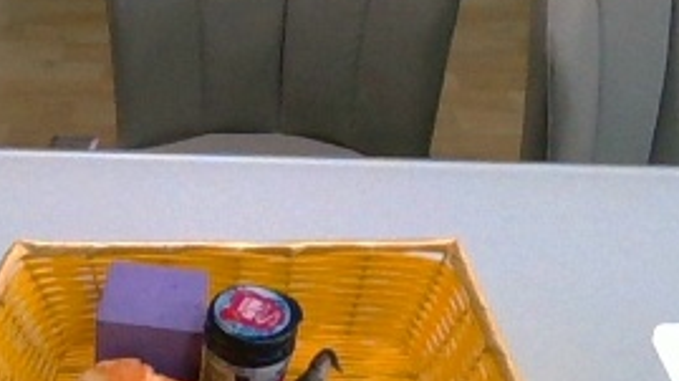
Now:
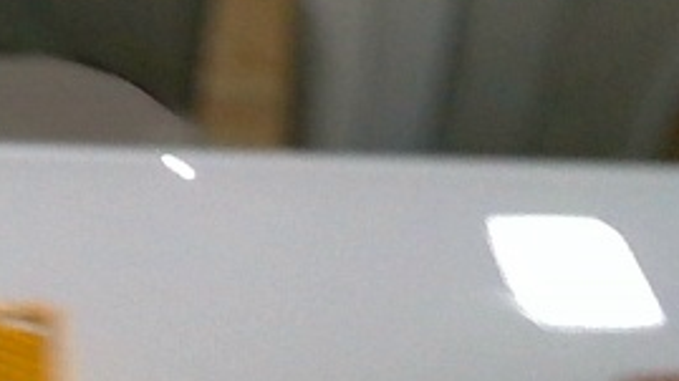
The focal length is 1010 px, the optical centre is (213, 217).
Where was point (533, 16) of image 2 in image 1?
out of view
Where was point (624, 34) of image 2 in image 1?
out of view
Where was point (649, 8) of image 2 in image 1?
out of view
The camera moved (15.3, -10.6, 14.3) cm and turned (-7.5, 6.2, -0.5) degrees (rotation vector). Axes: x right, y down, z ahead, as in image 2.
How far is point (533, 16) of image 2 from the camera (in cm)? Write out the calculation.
Same point in image 1: out of view, so can't triangulate
Estimated depth ≈ 104.8 cm
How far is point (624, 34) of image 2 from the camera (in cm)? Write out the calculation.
Same point in image 1: out of view, so can't triangulate
Estimated depth ≈ 102.8 cm
